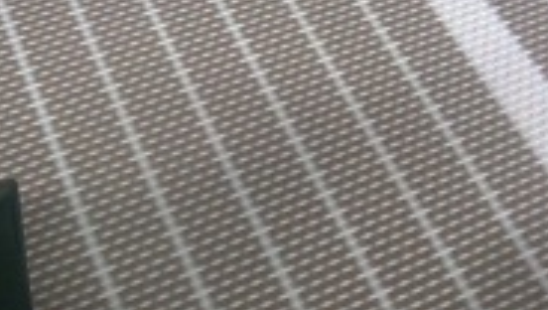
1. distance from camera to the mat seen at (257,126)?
Maybe 11.7 centimetres.
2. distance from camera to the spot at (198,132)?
Maybe 11.6 centimetres.
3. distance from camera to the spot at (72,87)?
Maybe 11.9 centimetres.
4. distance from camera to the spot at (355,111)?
Maybe 11.9 centimetres.
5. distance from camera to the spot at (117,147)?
Maybe 11.4 centimetres.
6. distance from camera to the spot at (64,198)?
Maybe 10.9 centimetres.
